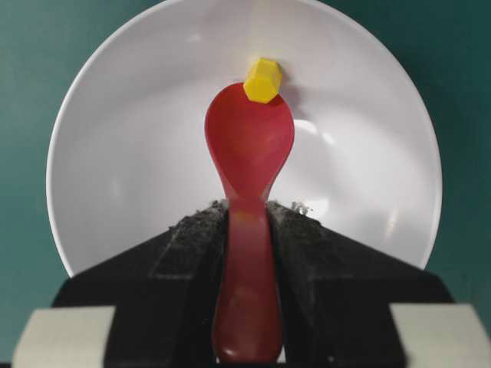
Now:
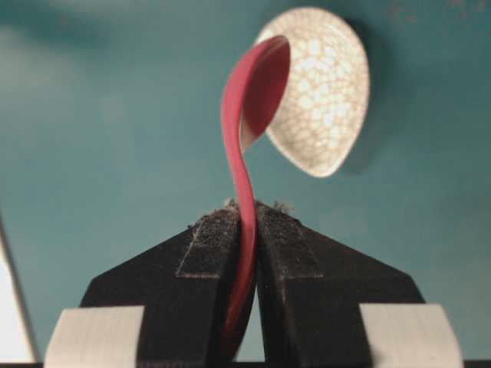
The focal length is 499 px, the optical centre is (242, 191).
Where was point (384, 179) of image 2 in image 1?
out of view
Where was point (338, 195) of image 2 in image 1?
out of view
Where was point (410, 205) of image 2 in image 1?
out of view
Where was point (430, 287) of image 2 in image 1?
out of view
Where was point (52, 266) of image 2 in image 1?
out of view
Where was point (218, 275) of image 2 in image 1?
on the gripper
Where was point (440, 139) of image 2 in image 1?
out of view
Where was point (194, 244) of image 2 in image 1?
on the gripper
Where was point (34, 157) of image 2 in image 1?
out of view
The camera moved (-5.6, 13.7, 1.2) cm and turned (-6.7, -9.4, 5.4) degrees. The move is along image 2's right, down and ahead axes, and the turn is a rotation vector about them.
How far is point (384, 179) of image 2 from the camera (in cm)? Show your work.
Match in image 1: out of view, so can't triangulate
Depth: about 29.5 cm
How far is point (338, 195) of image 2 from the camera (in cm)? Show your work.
Match in image 1: out of view, so can't triangulate
Depth: about 30.5 cm
